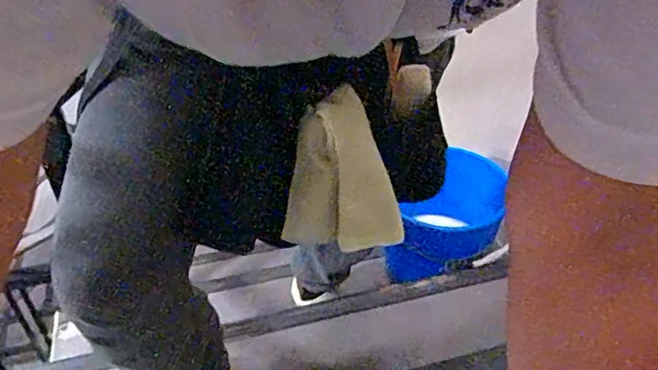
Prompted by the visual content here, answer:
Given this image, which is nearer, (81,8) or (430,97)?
(81,8)

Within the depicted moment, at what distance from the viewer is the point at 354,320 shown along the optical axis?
0.898 meters

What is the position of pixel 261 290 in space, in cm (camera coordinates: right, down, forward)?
(-14.3, 22.6, 118.0)

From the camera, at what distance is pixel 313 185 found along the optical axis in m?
0.545

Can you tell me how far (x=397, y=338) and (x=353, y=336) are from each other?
2.79 inches

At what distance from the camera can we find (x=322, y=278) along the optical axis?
39.72 inches

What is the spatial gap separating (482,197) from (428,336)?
0.289 metres

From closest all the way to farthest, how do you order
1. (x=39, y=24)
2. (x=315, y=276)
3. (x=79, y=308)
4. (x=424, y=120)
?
1. (x=39, y=24)
2. (x=79, y=308)
3. (x=424, y=120)
4. (x=315, y=276)

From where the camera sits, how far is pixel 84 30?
0.735ft

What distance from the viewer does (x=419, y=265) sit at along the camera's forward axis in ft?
3.185

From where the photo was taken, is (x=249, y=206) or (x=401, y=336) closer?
(x=249, y=206)

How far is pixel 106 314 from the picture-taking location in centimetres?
51.6

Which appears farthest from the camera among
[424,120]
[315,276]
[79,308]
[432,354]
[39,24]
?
[315,276]

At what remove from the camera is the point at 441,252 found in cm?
97.2

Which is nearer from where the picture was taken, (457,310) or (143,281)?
(143,281)

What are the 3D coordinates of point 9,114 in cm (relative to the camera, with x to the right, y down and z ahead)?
(-13.0, -2.9, 22.7)

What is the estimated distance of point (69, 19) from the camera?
0.216 meters

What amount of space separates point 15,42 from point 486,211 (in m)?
0.881

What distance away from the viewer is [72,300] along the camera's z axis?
497 mm

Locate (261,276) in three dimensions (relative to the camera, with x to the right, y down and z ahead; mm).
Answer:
(-138, 188, 1136)

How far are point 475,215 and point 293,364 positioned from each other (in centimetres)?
41.4

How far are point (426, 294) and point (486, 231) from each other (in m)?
0.161
